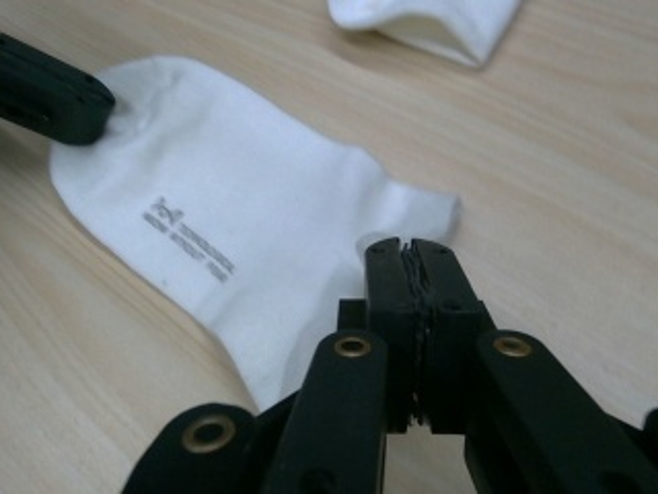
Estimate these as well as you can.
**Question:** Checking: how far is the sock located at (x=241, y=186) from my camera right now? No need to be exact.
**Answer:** 7 inches

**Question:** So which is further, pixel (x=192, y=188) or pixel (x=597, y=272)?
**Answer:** Pixel (x=192, y=188)

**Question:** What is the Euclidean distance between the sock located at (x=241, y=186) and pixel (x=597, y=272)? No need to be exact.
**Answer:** 5 inches

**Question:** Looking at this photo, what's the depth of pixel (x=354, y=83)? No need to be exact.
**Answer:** 8 inches

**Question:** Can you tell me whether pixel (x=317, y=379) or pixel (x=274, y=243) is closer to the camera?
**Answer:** Pixel (x=317, y=379)

